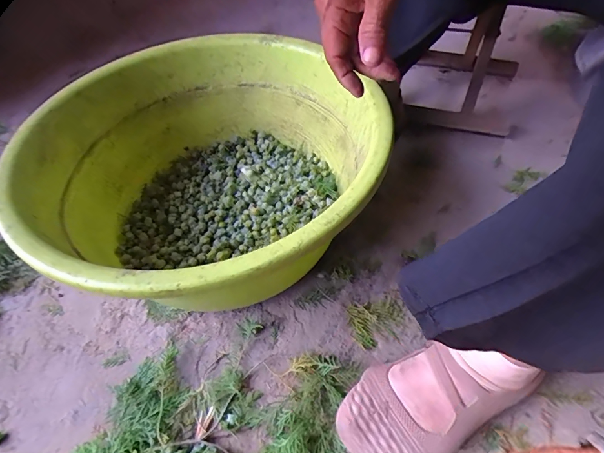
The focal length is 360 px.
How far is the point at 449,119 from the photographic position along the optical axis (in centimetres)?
66.6

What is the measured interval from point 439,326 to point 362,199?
0.172m

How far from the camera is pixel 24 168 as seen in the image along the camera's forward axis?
0.416 m

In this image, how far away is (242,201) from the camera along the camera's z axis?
21.31 inches

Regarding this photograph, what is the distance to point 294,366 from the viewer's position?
0.425 m

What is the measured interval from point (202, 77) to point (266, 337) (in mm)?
432

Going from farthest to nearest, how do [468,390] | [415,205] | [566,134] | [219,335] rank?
[566,134], [415,205], [219,335], [468,390]

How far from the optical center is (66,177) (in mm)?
481

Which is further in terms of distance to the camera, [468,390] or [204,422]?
[204,422]

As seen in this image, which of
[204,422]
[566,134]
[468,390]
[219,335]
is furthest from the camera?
[566,134]

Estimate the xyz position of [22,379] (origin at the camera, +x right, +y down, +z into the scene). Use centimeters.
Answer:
(-35.6, 19.6, 44.7)

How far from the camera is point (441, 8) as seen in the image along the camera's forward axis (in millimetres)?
420

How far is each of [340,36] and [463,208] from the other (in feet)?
1.207

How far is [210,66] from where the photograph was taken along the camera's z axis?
58.0 centimetres

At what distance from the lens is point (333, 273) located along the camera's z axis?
506mm

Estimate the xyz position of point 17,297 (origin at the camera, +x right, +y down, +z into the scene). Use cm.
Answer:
(-42.1, 10.6, 52.0)

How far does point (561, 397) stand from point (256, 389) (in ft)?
1.105

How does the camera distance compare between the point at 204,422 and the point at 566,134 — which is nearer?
the point at 204,422

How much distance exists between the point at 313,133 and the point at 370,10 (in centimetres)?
31.0

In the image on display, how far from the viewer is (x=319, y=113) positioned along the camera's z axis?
563 mm

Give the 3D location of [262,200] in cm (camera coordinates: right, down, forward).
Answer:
(-6.0, -3.9, 54.0)

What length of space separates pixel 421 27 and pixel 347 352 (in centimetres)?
39.6

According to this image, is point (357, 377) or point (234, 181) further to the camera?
point (234, 181)
